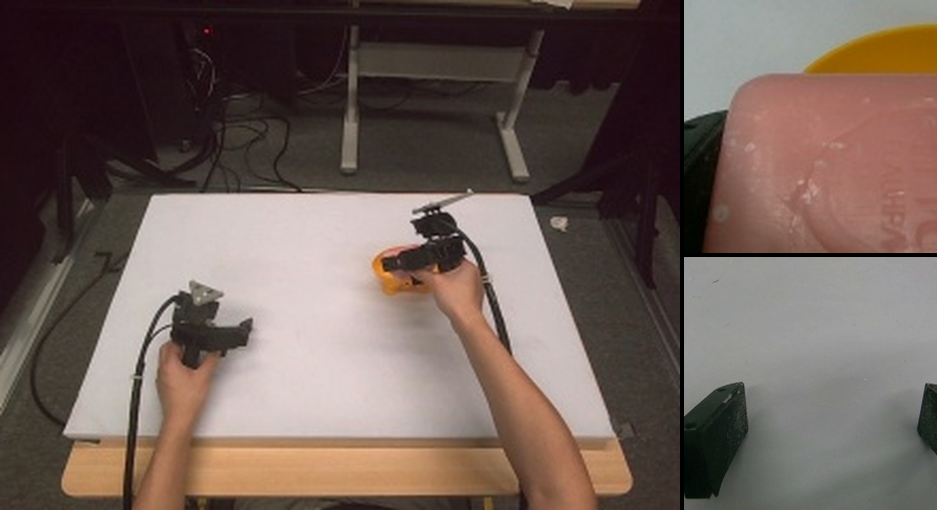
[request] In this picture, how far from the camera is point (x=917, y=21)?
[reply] Approx. 188 mm.
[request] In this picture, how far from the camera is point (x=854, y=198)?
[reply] Approx. 70 mm.
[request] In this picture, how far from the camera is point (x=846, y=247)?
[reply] Approx. 67 mm.
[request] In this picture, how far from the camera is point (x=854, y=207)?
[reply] Approx. 70 mm.
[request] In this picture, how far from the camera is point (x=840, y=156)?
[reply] Approx. 75 mm.
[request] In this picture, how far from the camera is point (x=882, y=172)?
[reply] Approx. 72 mm.
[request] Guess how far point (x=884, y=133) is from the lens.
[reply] Approx. 75 mm.
